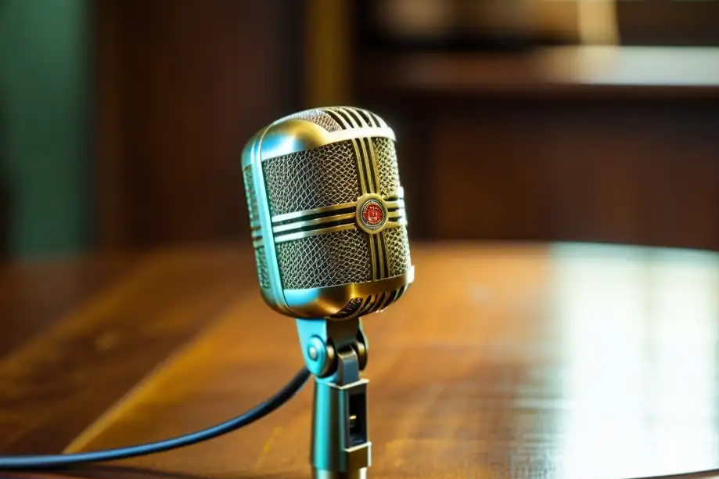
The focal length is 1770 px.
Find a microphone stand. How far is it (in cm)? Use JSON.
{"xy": [337, 402], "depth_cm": 104.5}
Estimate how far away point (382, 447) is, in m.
1.106
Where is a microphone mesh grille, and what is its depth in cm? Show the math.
Position in the image: (311, 178)
Edges: (267, 189), (356, 168)
Size in pixels = √((356 − 267)² + (189 − 168)²) = 91 px
Physical size ≈ 5.2 cm
Distance from the camera = focal length × physical size / size in pixels = 1770 × 5.2 / 91 = 101.1 cm
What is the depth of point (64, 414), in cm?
119.8
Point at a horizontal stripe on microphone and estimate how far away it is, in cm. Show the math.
Position in the image: (336, 226)
Edges: (275, 236), (405, 217)
Size in pixels = √((405 − 275)² + (236 − 217)²) = 131 px
Physical size ≈ 7.5 cm
Distance from the camera = focal length × physical size / size in pixels = 1770 × 7.5 / 131 = 101.3 cm
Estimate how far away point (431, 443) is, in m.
1.121
